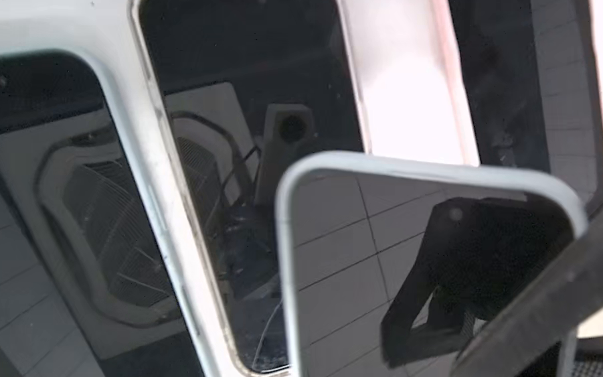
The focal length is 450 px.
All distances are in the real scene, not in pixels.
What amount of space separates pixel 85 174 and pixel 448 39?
0.149 m

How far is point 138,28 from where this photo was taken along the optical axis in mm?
192

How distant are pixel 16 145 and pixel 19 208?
0.067 feet

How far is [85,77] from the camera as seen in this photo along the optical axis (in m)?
0.193

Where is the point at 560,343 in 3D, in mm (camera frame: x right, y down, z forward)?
(57, 32, 87)

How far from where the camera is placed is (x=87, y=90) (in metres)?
0.193

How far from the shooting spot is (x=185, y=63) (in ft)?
0.633

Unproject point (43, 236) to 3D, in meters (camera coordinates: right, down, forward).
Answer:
(-0.088, 0.019, 0.195)

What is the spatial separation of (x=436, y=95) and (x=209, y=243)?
11.2 centimetres

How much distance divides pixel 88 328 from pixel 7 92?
8.2 cm

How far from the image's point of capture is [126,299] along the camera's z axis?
0.199 metres

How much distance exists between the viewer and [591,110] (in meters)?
0.198

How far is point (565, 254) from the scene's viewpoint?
0.260 feet

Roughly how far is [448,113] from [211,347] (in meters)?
0.142

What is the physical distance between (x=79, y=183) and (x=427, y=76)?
0.139 meters

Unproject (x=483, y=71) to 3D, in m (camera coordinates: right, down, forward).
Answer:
(0.082, -0.050, 0.197)

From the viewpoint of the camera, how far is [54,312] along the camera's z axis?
7.81 inches

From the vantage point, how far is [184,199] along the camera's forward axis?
19.7 cm
